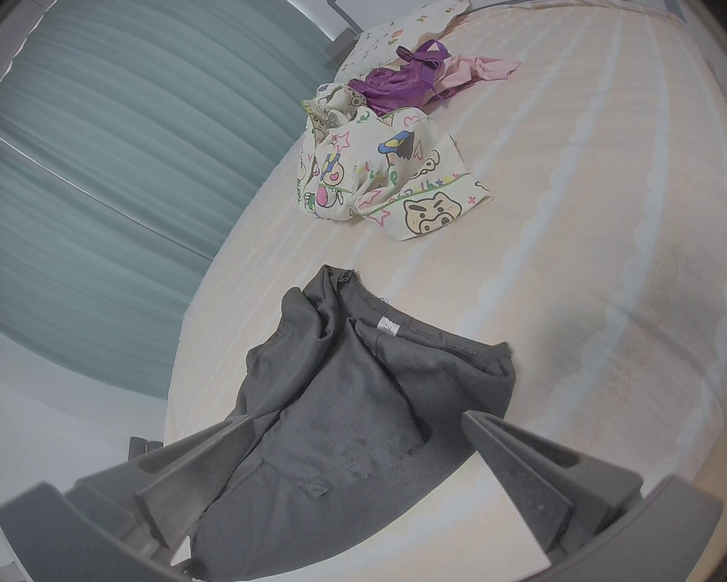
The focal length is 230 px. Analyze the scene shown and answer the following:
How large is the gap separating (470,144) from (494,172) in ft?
0.210

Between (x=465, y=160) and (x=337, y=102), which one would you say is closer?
(x=465, y=160)

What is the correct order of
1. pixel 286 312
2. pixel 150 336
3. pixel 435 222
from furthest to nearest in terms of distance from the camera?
pixel 150 336 → pixel 286 312 → pixel 435 222

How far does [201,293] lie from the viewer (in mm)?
973

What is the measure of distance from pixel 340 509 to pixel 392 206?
0.254m

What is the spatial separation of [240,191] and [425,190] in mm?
1497

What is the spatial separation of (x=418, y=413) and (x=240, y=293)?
0.486 metres

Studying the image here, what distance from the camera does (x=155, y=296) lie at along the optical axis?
1.278 meters

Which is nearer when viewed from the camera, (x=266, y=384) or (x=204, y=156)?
(x=266, y=384)

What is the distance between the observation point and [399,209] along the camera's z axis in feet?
0.664

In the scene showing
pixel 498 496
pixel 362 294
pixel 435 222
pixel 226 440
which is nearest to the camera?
pixel 226 440

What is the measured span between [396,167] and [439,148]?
52 mm

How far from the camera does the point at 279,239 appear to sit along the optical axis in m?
0.457

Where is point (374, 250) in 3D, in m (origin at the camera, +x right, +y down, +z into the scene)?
(0.012, -0.043, 0.242)

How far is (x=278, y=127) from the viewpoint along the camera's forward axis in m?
1.216

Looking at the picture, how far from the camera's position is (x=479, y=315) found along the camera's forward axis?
14.3 cm

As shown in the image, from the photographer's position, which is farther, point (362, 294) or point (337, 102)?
point (337, 102)

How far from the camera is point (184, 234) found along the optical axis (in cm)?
122.9

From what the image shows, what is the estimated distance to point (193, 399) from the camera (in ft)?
1.480

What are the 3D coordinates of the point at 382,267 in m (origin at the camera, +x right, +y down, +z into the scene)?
(0.018, -0.023, 0.223)

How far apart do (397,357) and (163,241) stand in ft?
5.663

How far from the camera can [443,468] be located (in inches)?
4.25

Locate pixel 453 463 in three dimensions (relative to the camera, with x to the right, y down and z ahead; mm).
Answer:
(54, 99, 106)
